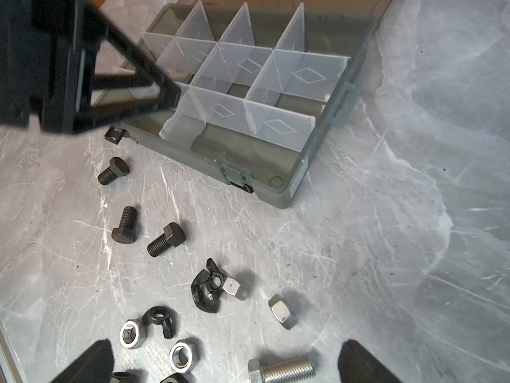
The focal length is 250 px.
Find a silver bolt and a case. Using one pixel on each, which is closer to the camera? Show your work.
Silver bolt: pixel (280, 373), depth ≈ 18.9 cm
Case: pixel (292, 178), depth ≈ 21.0 cm
Depths: 18.9 < 21.0
Answer: silver bolt
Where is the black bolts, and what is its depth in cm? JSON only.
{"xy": [124, 223], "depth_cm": 29.1}
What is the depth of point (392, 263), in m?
0.204
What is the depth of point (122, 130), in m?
0.319
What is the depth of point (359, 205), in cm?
22.7
